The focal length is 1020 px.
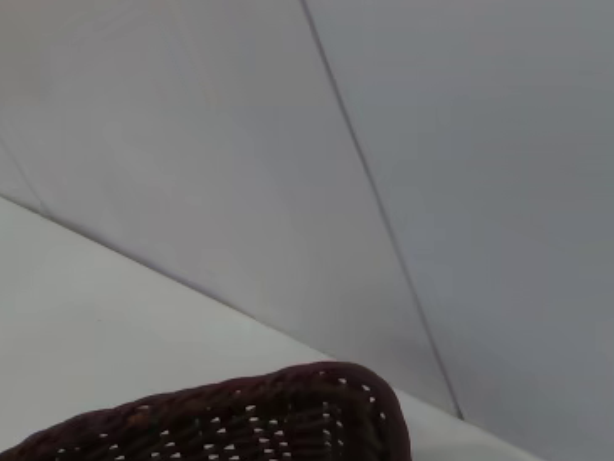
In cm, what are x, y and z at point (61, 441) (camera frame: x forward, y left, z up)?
(43.2, 10.6, -9.1)

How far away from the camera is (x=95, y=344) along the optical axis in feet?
2.116

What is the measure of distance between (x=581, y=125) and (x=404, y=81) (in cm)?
7.0

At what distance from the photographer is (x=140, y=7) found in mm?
459

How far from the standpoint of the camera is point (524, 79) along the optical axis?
32.5 centimetres

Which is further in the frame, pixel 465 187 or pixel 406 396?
pixel 406 396

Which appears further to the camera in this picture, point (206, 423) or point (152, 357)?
point (152, 357)

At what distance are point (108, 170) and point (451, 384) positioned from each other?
0.833 ft

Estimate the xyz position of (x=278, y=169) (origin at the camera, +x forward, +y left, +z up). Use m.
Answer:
(0.468, 0.013, 0.028)

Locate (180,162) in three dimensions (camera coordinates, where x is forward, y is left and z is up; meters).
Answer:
(0.537, 0.066, 0.036)

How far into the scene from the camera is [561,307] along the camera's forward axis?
390 millimetres

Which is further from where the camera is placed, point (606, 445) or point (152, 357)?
point (152, 357)

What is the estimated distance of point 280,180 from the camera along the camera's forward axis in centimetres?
47.5

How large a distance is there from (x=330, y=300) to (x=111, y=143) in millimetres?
166

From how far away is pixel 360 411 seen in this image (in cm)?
40.0

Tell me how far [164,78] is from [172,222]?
0.133 m

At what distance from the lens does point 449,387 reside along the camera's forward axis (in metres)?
0.496

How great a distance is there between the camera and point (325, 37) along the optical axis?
0.380 metres

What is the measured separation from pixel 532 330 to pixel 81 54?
0.904 feet

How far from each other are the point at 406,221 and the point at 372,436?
0.299ft

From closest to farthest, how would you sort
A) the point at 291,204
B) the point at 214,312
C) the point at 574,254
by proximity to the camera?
the point at 574,254 < the point at 291,204 < the point at 214,312

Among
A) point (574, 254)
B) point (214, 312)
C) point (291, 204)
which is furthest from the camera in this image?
point (214, 312)

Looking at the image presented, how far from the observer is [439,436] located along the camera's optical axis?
0.511 meters
